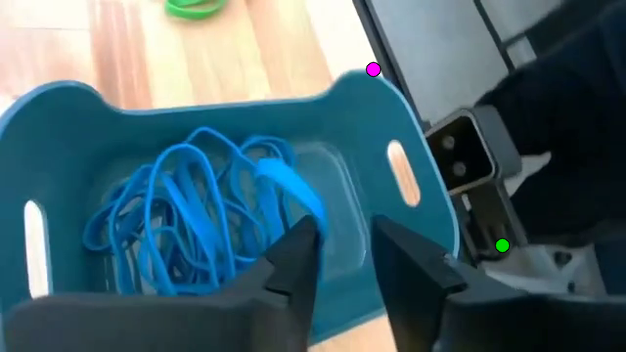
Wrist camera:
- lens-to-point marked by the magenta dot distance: 0.24m.
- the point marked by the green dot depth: 0.19m.
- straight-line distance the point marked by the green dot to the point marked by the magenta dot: 0.15m.
